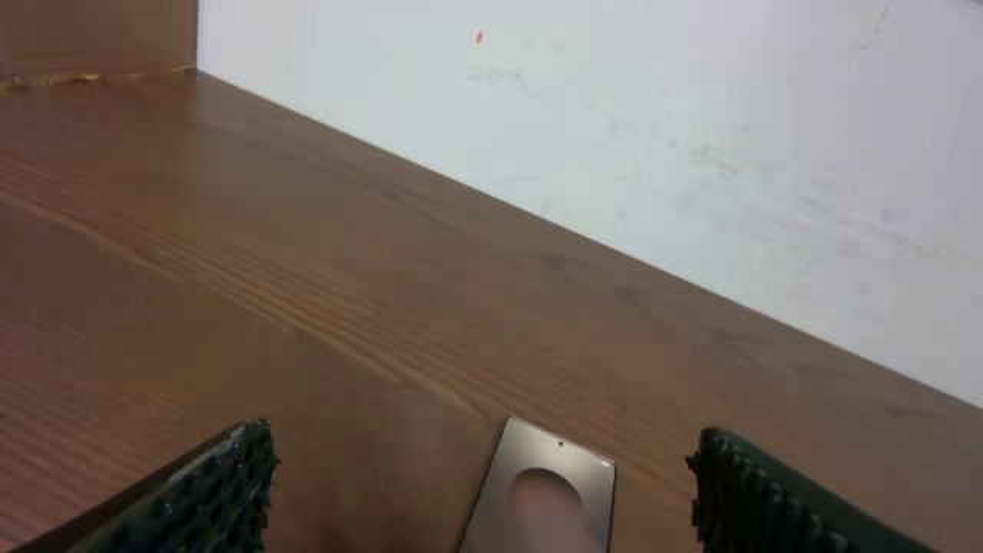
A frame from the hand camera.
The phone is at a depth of 286 mm.
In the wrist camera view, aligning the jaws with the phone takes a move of 29 mm right and 170 mm down.
